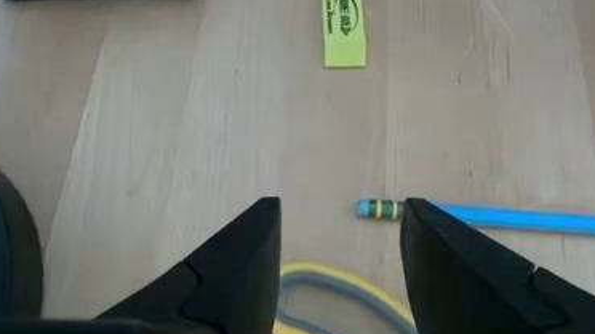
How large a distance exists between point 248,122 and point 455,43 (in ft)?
0.358

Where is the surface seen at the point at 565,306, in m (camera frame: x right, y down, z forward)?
(0.032, 0.017, 0.064)

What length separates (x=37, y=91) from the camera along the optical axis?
0.792 feet

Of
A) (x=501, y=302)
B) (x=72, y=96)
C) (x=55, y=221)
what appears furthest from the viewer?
(x=72, y=96)

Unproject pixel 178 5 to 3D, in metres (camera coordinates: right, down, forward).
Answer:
(-0.061, -0.083, 0.260)

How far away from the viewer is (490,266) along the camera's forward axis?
0.246ft

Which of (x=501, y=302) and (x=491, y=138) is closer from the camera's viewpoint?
(x=501, y=302)

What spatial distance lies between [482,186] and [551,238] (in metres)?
0.034

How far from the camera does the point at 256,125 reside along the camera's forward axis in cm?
23.6

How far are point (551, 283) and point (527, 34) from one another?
218mm

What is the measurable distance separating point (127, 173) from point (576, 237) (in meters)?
0.193

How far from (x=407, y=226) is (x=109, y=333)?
0.077 m

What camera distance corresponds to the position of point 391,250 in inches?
8.52

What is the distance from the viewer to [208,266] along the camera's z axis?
0.076 m

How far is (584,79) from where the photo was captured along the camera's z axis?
24.6 cm

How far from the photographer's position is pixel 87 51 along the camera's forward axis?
0.249 m

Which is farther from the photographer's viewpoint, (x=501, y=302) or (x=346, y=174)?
(x=346, y=174)

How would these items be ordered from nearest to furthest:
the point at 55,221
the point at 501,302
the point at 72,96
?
the point at 501,302
the point at 55,221
the point at 72,96

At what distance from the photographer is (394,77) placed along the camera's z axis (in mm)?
246

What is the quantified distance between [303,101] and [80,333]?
0.209 meters

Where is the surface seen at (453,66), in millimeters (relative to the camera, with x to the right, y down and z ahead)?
(75, -49, 249)

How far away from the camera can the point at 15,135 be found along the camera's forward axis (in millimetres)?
233
